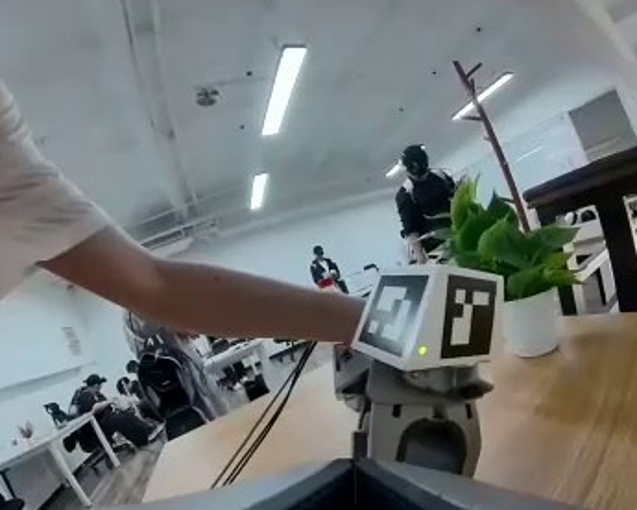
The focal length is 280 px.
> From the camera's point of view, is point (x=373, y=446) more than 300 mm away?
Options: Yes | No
No
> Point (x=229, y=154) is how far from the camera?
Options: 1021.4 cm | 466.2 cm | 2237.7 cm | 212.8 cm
466.2 cm
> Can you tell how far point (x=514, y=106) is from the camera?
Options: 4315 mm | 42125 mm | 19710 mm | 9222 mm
4315 mm
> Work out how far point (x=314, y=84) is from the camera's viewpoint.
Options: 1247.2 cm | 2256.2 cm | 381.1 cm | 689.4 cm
381.1 cm
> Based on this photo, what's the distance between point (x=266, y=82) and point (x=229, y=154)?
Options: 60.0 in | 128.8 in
60.0 in
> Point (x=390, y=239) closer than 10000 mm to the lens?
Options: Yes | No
Yes
